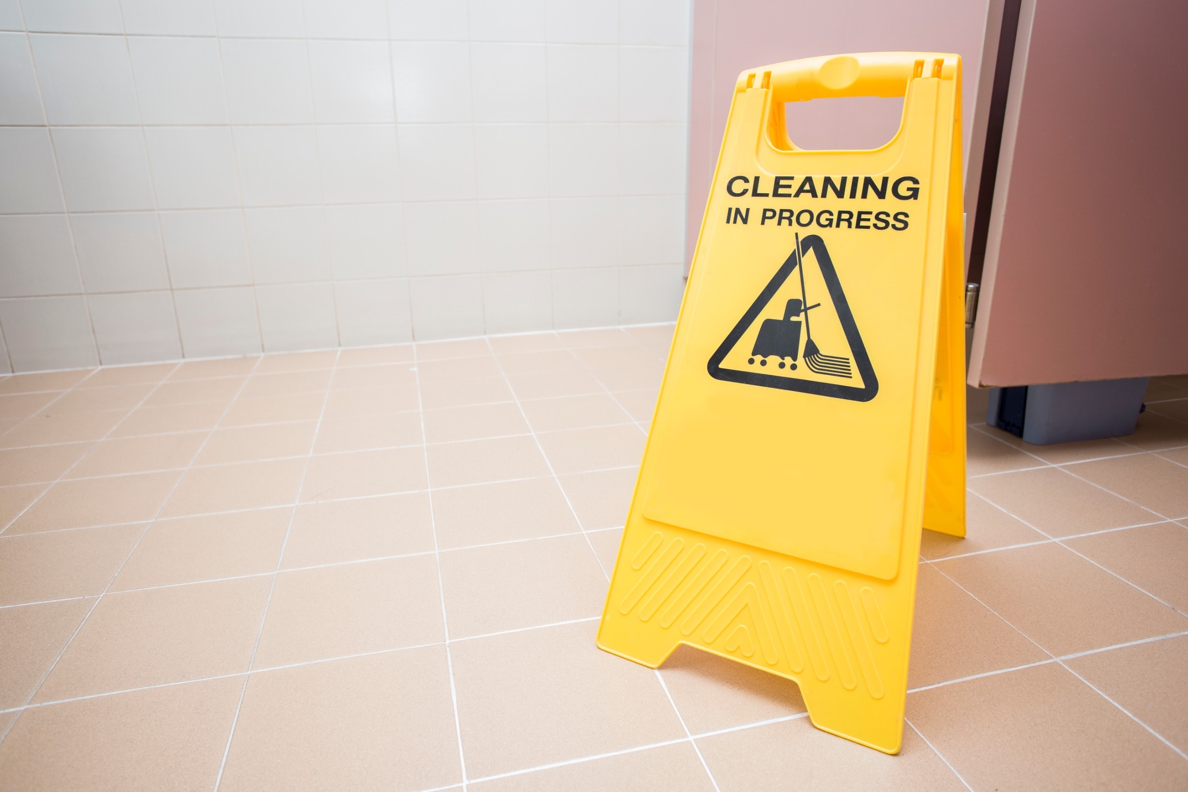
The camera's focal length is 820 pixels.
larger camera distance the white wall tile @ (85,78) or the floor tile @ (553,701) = The white wall tile
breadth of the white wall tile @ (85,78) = 0.20 m
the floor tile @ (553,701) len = 0.20 m
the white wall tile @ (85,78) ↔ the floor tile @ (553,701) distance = 1.56 m
